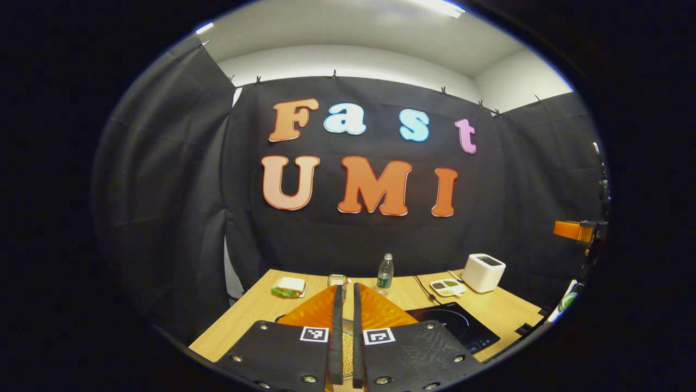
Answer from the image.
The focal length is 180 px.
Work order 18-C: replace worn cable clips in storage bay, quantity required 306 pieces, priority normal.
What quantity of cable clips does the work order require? 306 pieces
I want to know how far the white toaster at (484, 272) is from the plate at (304, 290). Answer in cm. Format: JSON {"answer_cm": 78.9}
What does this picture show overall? A fisheye view past a gripper's jaws shows a table with several small items on it, in front of dark curtains with large colorful letters on them.
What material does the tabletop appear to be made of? Light-colored wood
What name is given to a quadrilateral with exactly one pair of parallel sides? It is called a trapezoid, or a trapezium in British English.
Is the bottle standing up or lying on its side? The bottle is standing upright.
